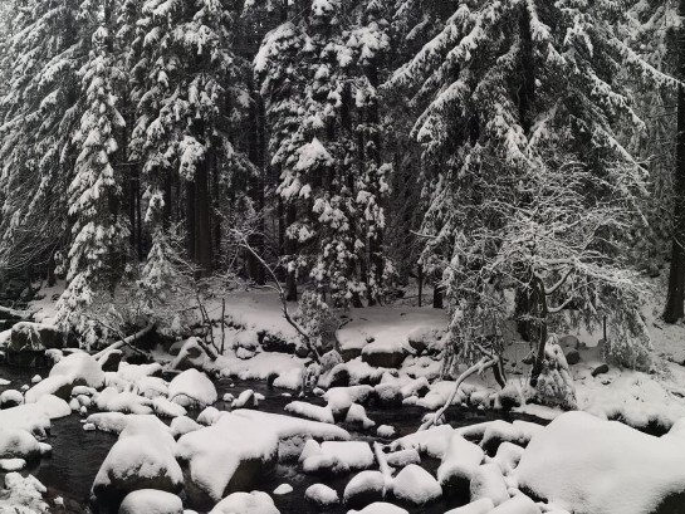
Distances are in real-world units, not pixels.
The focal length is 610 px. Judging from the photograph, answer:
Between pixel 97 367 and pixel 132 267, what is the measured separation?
6.05 m

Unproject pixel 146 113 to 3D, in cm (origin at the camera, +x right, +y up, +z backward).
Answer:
(-698, 510, -2137)

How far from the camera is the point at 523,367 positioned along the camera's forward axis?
16136mm

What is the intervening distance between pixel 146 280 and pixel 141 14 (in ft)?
31.0

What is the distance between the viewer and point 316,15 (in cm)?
1917

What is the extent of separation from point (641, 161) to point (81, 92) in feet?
62.1

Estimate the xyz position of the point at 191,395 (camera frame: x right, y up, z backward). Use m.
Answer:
(-3.67, -3.36, -14.67)

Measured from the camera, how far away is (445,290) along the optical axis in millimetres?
15977

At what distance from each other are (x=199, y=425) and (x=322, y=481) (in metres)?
3.65

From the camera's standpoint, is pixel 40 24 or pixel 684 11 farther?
pixel 40 24

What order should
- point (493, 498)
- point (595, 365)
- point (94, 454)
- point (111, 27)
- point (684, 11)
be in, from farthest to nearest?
point (111, 27) > point (684, 11) > point (595, 365) > point (94, 454) > point (493, 498)

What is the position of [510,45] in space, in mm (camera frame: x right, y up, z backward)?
(4180, 5284, -15797)

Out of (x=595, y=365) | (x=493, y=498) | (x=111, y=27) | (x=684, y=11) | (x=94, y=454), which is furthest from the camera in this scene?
(x=111, y=27)

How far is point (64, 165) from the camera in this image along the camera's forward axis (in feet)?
76.2

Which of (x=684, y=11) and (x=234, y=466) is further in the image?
(x=684, y=11)

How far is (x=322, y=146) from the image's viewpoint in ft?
61.2

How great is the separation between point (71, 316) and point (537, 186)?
48.5 feet

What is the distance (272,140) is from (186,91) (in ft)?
12.1

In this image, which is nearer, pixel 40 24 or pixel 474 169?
pixel 474 169

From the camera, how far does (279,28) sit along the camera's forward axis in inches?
771

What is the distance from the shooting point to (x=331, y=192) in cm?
1944

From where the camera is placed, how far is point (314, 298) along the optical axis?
60.5 ft

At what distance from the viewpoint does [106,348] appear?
19.3 metres
